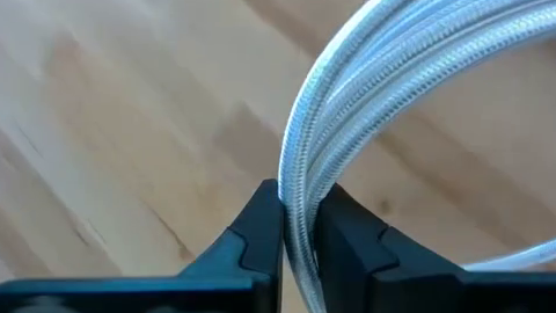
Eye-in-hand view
- Which sits further from the lens, pixel 174,130 or pixel 285,238?
- pixel 174,130
- What depth does the camera see pixel 238,181 at?
- 21.2 centimeters
- What depth would a depth sensor at the camera report for pixel 286,43?
- 19.9 centimeters
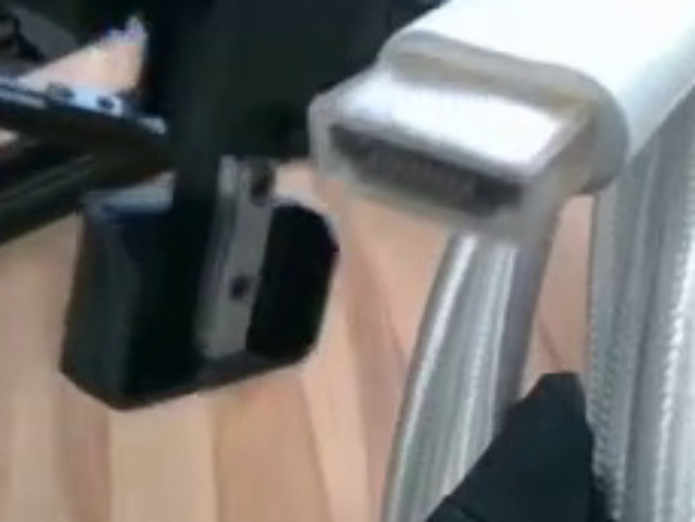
- Which sits further from the lens, pixel 92,323 or the white plug at 523,80?
- pixel 92,323
- What depth does the camera see pixel 693,132 at?
- 8.6 centimeters
- What depth would a depth sensor at the camera report for pixel 180,289?
- 17.5 centimeters
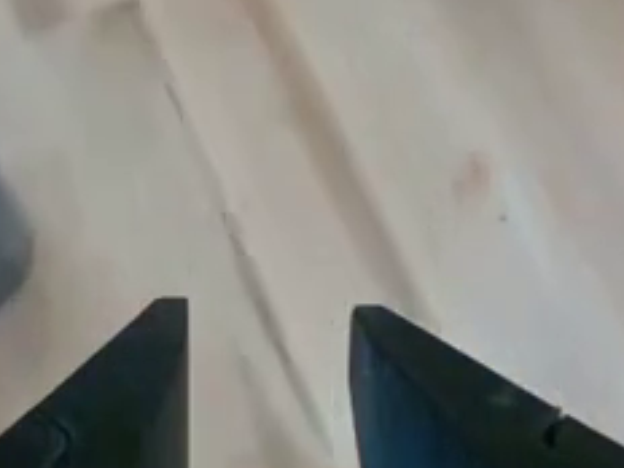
- What depth does the camera see pixel 275,324 at?
- 27.1 centimeters
- What depth would a depth sensor at the camera report for pixel 17,197?
- 28.3 centimeters
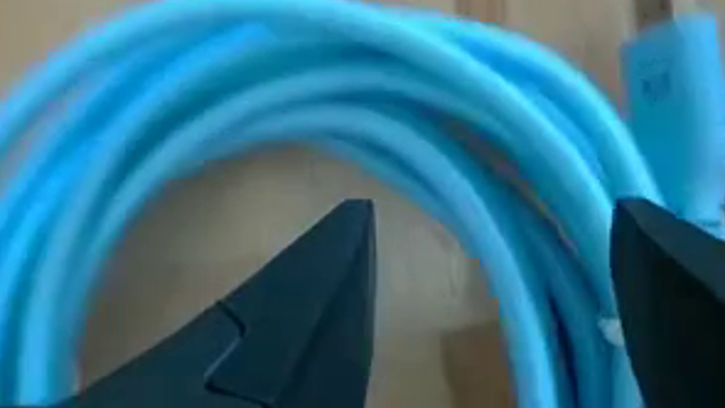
- What depth does the camera see pixel 340,372 at?
- 8.3 centimeters
- What depth would a depth sensor at the camera report for pixel 124,360?
- 17.7 centimeters
